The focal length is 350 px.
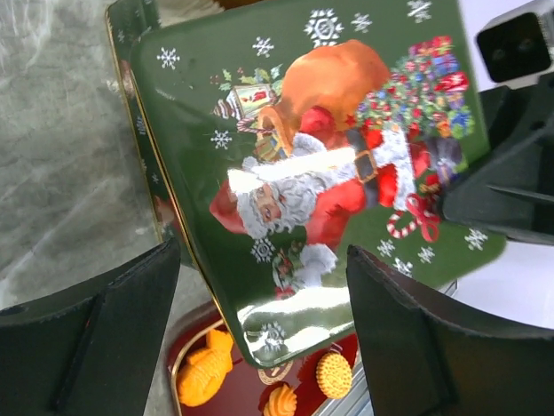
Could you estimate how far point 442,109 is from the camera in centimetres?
18.2

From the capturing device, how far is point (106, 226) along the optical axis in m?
0.212

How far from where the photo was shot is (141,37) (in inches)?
5.65

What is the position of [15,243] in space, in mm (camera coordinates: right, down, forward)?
(-136, 18, 178)

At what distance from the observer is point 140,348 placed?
10.8 cm

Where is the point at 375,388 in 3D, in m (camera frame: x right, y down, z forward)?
(0.030, 0.055, 0.106)

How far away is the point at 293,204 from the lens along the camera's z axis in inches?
6.38

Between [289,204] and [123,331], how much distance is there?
89mm

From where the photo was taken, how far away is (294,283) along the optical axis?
0.167m

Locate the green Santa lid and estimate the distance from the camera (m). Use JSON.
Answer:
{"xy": [312, 164], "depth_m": 0.162}

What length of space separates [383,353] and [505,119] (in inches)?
7.53

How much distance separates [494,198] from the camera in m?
0.185

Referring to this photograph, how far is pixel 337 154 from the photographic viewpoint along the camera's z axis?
0.165 metres

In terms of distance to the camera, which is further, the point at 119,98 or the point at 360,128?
the point at 119,98

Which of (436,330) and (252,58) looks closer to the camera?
(436,330)

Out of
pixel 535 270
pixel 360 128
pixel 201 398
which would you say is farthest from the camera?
pixel 535 270

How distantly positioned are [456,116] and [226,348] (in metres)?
0.229

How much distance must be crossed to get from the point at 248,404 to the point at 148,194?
0.218 m
